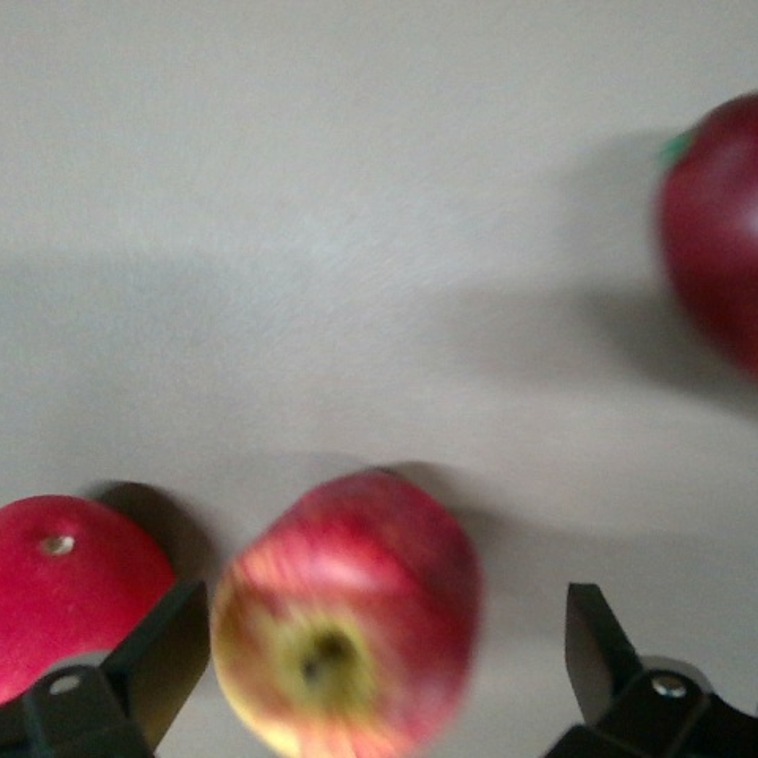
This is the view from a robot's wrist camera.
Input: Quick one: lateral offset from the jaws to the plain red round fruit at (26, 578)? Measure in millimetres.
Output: 96 mm to the left
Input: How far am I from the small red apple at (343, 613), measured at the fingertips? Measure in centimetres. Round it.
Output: 3 cm
